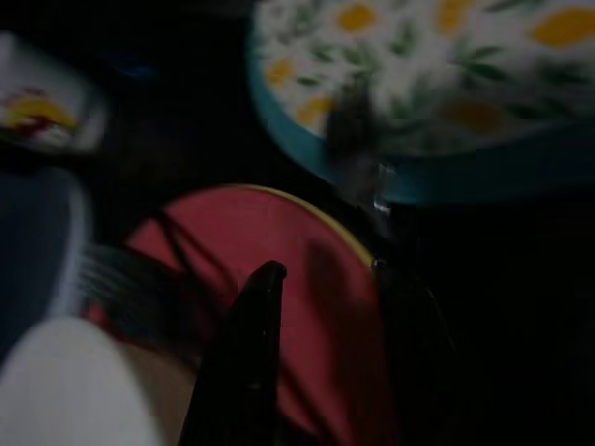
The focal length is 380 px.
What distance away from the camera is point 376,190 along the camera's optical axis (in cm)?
13.3

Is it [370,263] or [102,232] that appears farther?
[102,232]

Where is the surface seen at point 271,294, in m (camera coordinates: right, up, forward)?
(-0.007, -0.017, 0.091)

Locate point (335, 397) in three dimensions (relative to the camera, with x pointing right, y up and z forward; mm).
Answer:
(12, -59, 127)

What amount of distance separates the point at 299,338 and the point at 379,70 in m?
0.10

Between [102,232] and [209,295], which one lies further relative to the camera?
[102,232]

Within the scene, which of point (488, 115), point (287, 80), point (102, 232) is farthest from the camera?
point (102, 232)

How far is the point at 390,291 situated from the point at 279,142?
0.09 metres

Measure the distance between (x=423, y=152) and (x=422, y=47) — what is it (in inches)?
1.45

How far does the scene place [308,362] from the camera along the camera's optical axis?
13.6 cm

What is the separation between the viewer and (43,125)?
30.3cm

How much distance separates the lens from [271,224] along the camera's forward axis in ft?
0.52

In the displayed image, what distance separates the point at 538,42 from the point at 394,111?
0.147 ft

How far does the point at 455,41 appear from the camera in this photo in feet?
0.40

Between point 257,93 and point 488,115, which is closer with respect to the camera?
point 488,115

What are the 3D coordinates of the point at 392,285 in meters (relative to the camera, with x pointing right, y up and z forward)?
(0.022, -0.015, 0.092)

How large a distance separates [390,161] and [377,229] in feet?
0.08

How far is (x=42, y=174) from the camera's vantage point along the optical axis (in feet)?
0.98

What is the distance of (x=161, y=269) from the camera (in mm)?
192

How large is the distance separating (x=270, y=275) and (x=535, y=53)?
9.9 centimetres

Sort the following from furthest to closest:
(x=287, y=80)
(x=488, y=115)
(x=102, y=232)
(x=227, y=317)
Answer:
(x=102, y=232), (x=287, y=80), (x=488, y=115), (x=227, y=317)

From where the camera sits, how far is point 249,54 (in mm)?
187

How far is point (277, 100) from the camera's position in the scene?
0.17 meters
